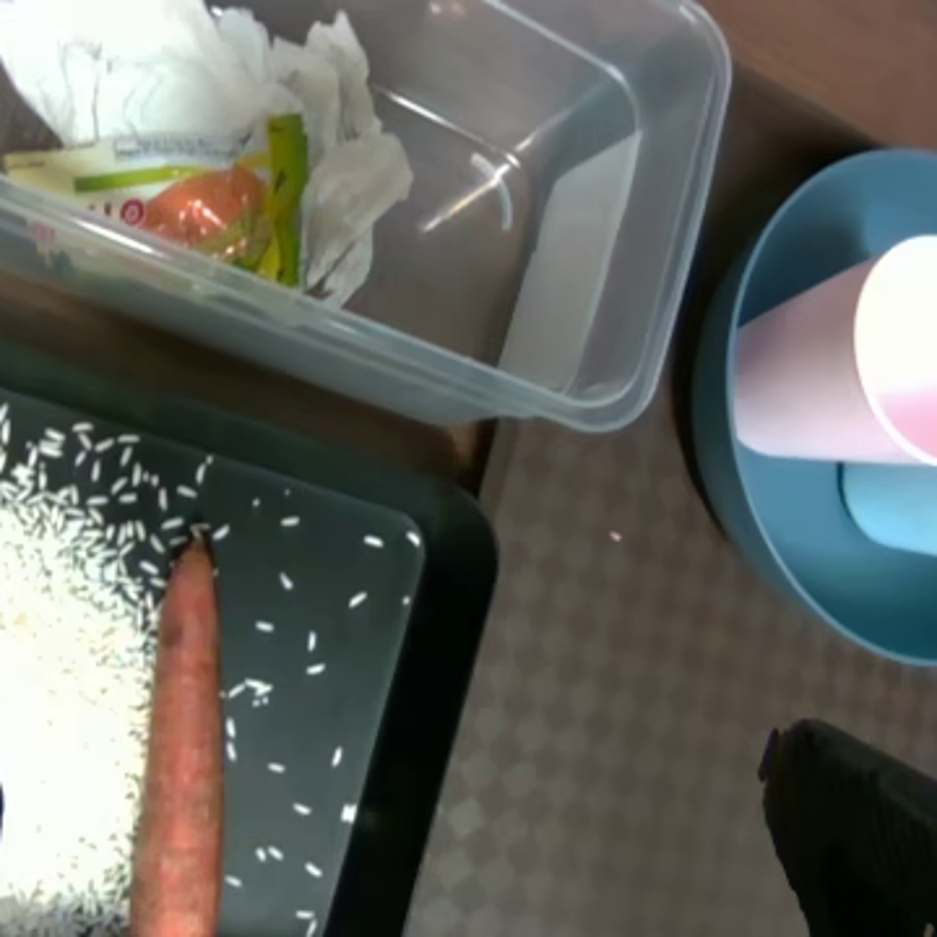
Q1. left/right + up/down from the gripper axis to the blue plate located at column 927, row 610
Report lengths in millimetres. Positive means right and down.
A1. (227, 131)

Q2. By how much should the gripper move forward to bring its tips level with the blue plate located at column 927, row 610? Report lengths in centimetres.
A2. 21.4

